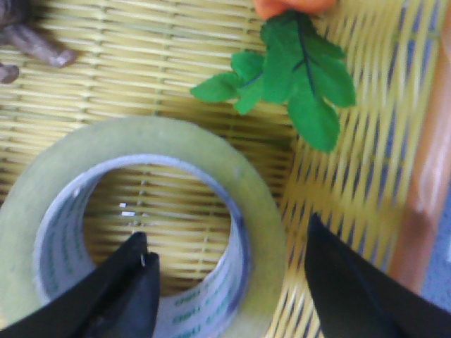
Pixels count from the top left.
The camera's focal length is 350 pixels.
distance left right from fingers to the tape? Left by 7.3cm
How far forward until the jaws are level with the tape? About 1.6cm
